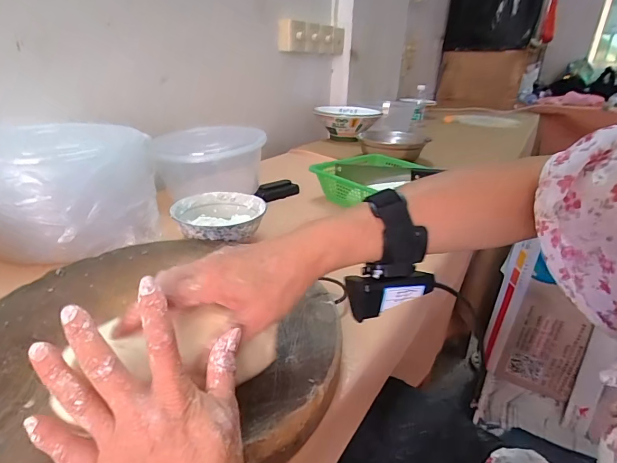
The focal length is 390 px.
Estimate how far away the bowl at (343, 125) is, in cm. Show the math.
Edges: (313, 113), (382, 114)
True size: about 23.3 cm
Size in pixels = sqrt((382 - 313)^2 + (114 - 113)^2) = 69 px
Distance from the camera = focal length * true size / size in pixels = 390 * 23.3 / 69 = 131.7 cm
